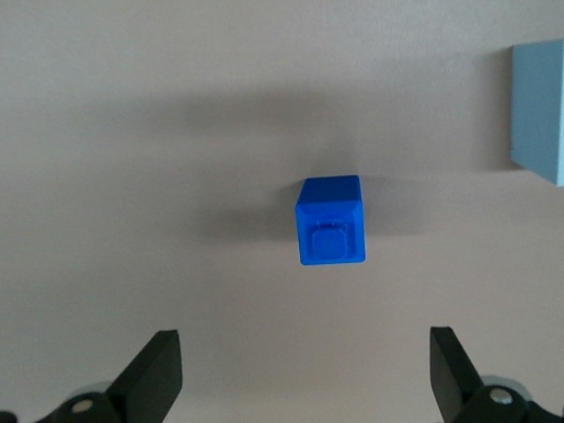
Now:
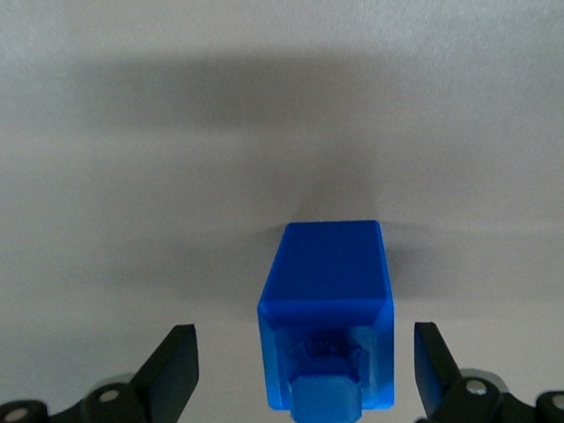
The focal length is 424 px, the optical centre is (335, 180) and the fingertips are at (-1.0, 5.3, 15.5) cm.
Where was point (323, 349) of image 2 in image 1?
[328, 223]
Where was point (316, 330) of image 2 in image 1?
[324, 217]
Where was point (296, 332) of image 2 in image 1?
[315, 218]
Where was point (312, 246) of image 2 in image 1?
[320, 186]
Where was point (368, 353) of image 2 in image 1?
[350, 228]
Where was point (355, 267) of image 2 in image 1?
[344, 192]
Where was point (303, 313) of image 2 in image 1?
[318, 209]
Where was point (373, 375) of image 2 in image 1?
[353, 242]
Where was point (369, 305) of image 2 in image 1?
[350, 203]
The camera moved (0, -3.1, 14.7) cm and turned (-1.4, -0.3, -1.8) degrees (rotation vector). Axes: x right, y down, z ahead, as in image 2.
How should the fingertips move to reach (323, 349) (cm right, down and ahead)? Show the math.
Same point in image 1: (328, 223)
Lens distortion: small
Without the rotation = (328, 223) rotated by (1.4, 0.3, 1.8) degrees = (329, 212)
Disparity in y = 212 - 349 = -137 px
Pixels from centre = 212 - 180 = 32 px
Depth = (focal length * move down - pixels from centre * move ahead) / disparity = (424 * (-3.1) - 32 * 14.7) / (-137) = (-1314.4 - 470.4) / (-137) = -1784.8 / (-137) = 13.0 cm
Right of the camera = (x - centre x) * depth / focal length = (323 - 335) * 13.0 / 424 = -0.4 cm
Down from the camera = (y - centre y) * depth / focal length = (349 - 180) * 13.0 / 424 = 5.2 cm
Offset = (right, down, depth) - fingertips = (-0.4, 5.2, 13.0) - (-1.0, 5.3, 15.5) = (0.6, -0.1, -2.5) cm
Between the fingers? yes
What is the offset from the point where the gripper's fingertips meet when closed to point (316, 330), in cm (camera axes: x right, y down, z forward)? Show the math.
Same point in image 1: (324, 217)
Lens distortion: small
Without the rotation = (324, 217) rotated by (1.4, 0.3, 1.8) degrees = (325, 206)
Disparity in y = 206 - 330 = -124 px
Pixels from centre = 206 - 180 = 26 px
Depth = (focal length * move down - pixels from centre * move ahead) / disparity = (424 * (-3.1) - 26 * 14.7) / (-124) = (-1314.4 - 382.2) / (-124) = -1696.6 / (-124) = 13.7 cm
Right of the camera = (x - centre x) * depth / focal length = (316 - 335) * 13.7 / 424 = -0.6 cm
Down from the camera = (y - centre y) * depth / focal length = (330 - 180) * 13.7 / 424 = 4.8 cm
Offset = (right, down, depth) - fingertips = (-0.6, 4.8, 13.7) - (-1.0, 5.3, 15.5) = (0.4, -0.5, -1.8) cm
Between the fingers? yes
